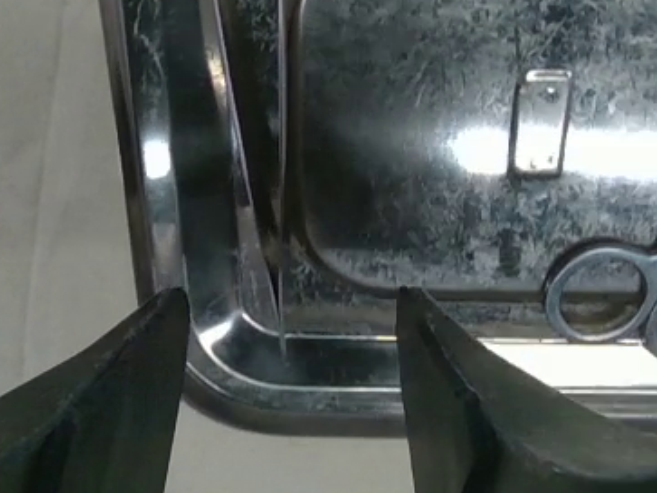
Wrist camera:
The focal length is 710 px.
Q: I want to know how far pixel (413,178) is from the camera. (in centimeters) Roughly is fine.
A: 16 cm
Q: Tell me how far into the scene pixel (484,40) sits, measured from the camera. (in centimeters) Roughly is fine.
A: 15 cm
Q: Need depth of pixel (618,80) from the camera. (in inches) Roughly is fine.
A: 6 in
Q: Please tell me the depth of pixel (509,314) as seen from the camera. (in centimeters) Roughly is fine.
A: 18 cm
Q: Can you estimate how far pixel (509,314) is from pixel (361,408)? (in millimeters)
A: 48 mm
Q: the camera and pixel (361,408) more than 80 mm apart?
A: yes
